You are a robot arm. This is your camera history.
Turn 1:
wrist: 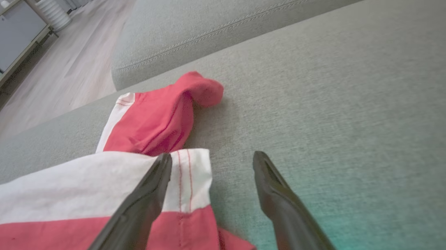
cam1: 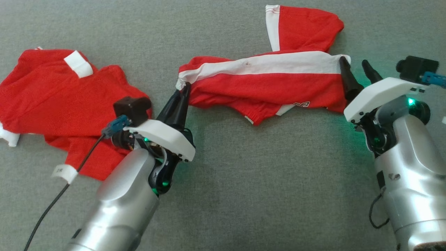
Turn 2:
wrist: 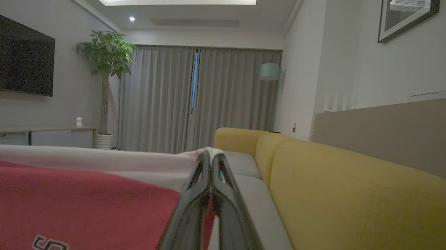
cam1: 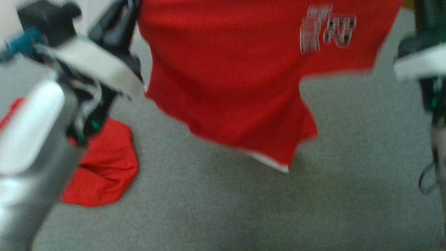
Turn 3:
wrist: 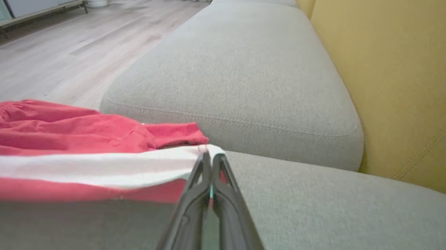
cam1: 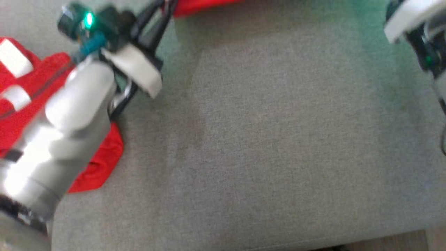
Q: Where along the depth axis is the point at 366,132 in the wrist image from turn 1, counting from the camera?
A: 12.9 cm
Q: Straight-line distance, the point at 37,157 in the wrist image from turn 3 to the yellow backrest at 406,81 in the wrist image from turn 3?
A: 50.2 cm
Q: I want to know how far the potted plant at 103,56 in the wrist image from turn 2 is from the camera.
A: 295.5 cm
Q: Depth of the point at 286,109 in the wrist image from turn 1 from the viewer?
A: 16.1 cm
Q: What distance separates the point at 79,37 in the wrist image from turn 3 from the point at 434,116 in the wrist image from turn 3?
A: 221.8 cm
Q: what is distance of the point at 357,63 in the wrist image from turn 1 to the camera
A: 17.0 cm
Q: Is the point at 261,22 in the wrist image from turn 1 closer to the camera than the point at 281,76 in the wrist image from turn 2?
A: yep
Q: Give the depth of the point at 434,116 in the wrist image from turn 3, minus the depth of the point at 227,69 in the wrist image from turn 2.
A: -339.5 cm
